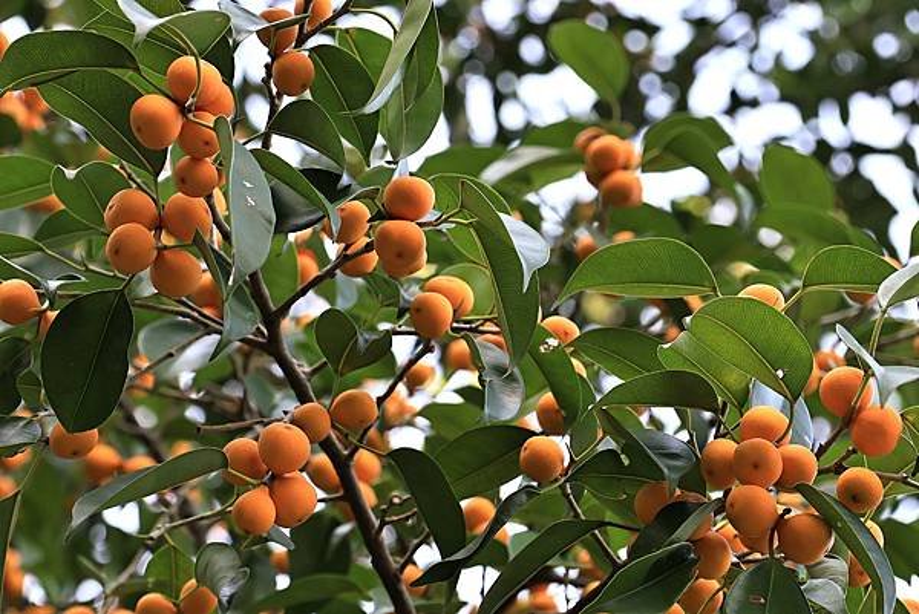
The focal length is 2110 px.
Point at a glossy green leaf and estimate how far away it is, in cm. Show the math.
Location: (504, 270)
Opposite edges: (469, 181), (527, 349)
Apparent size = sqrt((527 - 469)**2 + (349 - 181)**2) = 178 px
Physical size ~ 5.8 cm
Depth = focal length * physical size / apparent size = 2110 * 5.8 / 178 = 68.8 cm
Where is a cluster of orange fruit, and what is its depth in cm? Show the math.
Location: (144, 233)
Opposite edges: (112, 198), (201, 279)
Apparent size = sqrt((201 - 112)**2 + (279 - 198)**2) = 120 px
Physical size ~ 3.9 cm
Depth = focal length * physical size / apparent size = 2110 * 3.9 / 120 = 68.6 cm
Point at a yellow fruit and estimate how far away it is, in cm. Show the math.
Location: (291, 499)
Opposite edges: (290, 473), (294, 525)
Apparent size = sqrt((294 - 290)**2 + (525 - 473)**2) = 52 px
Physical size ~ 1.7 cm
Depth = focal length * physical size / apparent size = 2110 * 1.7 / 52 = 69.0 cm
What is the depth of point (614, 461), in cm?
70.3
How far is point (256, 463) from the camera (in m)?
0.708
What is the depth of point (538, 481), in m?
0.733
